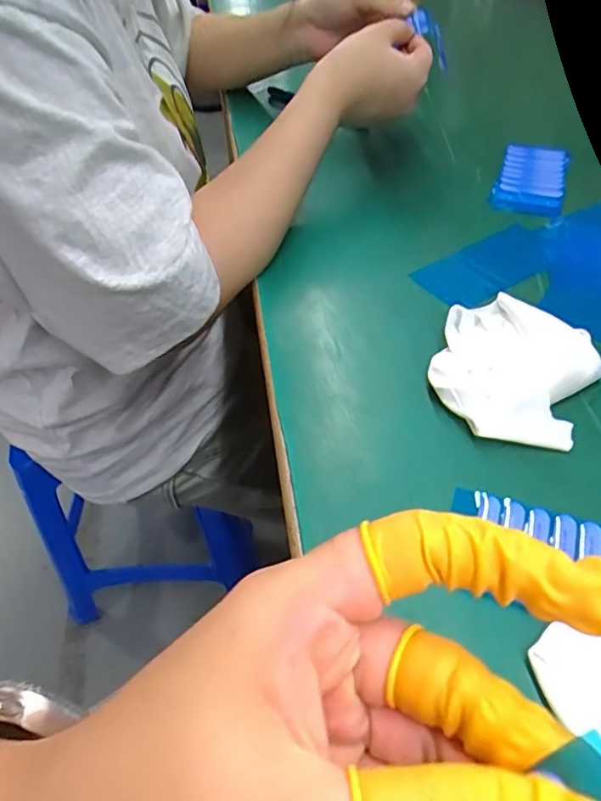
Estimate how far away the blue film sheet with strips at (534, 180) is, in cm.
50.5
